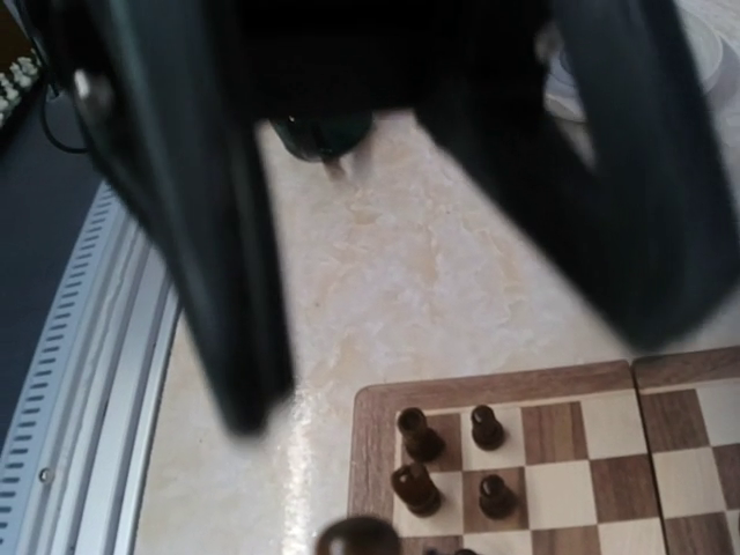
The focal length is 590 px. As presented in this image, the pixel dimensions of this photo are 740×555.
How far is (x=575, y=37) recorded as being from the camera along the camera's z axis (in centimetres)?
6.6

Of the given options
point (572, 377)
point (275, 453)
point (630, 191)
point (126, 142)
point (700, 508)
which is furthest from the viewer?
point (275, 453)

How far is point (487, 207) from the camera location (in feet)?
1.339

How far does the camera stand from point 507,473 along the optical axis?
0.265 metres

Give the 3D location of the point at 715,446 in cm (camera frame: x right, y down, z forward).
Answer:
(16.1, 7.8, 24.2)

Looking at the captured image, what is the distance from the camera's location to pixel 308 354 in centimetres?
37.0

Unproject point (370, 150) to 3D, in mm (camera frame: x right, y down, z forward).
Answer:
(5, -105, 483)

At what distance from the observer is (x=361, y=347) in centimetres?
36.3

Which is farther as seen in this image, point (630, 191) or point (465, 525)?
point (465, 525)

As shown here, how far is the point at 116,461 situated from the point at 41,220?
1.049 ft

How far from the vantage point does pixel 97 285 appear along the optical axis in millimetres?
466

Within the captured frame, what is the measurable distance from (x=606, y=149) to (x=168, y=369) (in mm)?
375

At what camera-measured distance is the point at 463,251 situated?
38.9 cm

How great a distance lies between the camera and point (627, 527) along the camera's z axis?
0.764 feet

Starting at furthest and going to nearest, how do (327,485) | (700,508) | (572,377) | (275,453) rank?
(275,453), (327,485), (572,377), (700,508)

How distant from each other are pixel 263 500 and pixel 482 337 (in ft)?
0.516

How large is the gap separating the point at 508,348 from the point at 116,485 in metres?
0.256

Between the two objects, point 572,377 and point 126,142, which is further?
point 572,377

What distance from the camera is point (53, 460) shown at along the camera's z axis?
0.364 metres

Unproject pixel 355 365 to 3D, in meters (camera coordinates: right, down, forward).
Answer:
(-0.005, 0.053, 0.355)

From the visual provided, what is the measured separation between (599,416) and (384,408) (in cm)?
10.9

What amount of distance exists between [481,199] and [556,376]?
166mm

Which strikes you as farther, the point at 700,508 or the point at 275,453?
the point at 275,453
